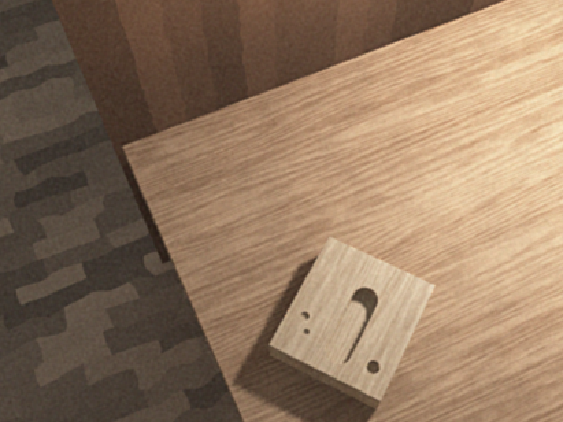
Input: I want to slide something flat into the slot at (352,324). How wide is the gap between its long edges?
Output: approximately 3cm
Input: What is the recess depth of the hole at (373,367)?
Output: approximately 1cm
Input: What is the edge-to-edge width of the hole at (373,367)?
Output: approximately 2cm
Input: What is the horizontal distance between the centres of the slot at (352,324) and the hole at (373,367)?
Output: approximately 6cm
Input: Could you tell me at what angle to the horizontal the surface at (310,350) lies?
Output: approximately 0°
